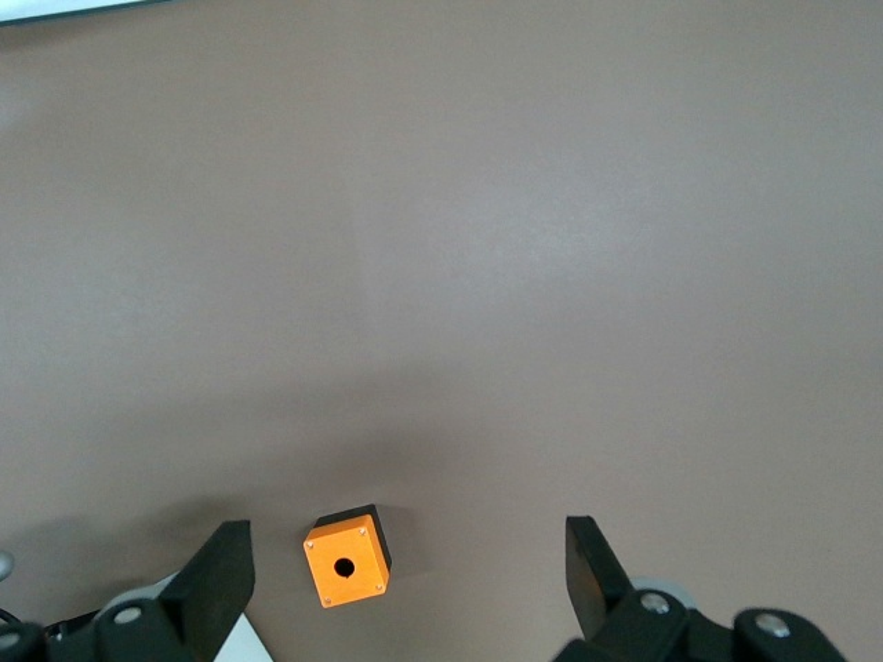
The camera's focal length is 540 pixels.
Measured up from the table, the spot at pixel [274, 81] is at 0 millimeters.
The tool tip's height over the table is 451 millimeters.
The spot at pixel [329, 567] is 64 millimeters above the table.
